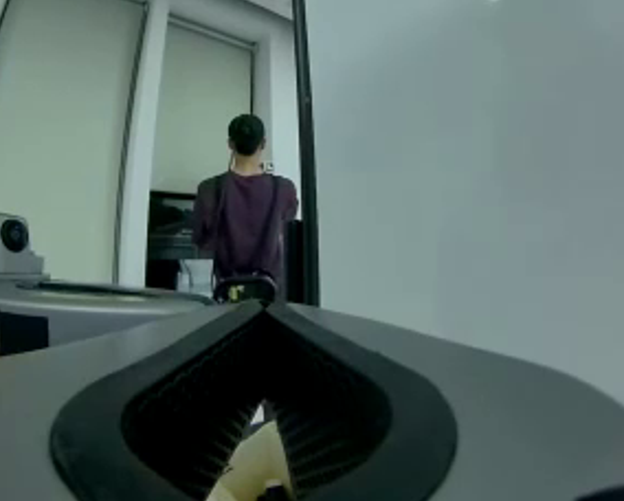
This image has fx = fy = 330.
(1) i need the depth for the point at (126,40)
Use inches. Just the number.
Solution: 42.4
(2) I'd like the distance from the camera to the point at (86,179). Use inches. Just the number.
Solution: 44.5
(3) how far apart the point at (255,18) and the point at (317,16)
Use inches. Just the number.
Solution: 56.2
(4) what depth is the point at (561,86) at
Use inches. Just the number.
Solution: 5.2
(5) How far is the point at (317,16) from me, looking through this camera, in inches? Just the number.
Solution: 10.0
